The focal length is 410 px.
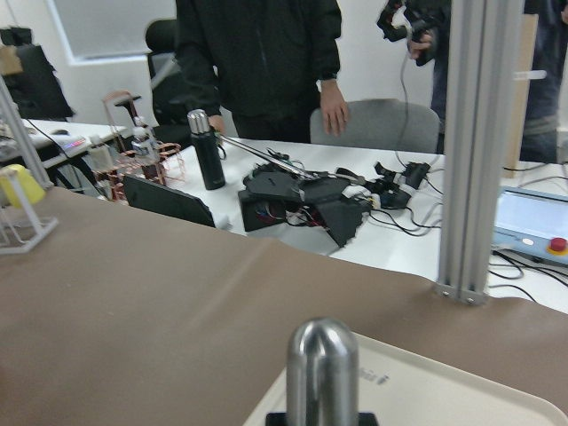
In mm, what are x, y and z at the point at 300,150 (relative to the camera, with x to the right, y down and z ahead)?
(55, -222, 1485)

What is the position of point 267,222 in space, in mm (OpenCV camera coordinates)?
(-44, 27, 1036)

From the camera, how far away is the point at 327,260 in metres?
0.723

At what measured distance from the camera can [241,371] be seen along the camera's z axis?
1.796 ft

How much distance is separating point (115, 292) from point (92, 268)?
119 millimetres

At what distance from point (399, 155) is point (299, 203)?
0.486m

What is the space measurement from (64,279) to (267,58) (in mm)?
1035

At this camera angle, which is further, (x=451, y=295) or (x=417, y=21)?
(x=417, y=21)

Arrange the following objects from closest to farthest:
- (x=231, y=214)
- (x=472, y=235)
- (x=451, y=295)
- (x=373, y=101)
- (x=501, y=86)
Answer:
(x=501, y=86) < (x=472, y=235) < (x=451, y=295) < (x=231, y=214) < (x=373, y=101)

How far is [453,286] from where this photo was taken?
1.909 feet

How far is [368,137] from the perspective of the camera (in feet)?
4.727

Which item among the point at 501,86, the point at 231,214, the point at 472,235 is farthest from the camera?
the point at 231,214

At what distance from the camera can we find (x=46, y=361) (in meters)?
0.620

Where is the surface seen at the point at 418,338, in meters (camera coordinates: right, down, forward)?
(0.177, 0.169, 0.546)

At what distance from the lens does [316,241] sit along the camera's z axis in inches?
38.09

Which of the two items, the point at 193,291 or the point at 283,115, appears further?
the point at 283,115

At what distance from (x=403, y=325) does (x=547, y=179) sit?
2.550 ft

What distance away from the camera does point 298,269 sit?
2.342ft

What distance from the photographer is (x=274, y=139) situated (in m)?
1.657

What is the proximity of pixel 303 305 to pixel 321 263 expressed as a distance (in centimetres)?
10.7

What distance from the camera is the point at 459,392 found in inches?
18.53

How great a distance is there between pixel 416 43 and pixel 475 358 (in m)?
1.045

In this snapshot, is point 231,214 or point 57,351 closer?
point 57,351
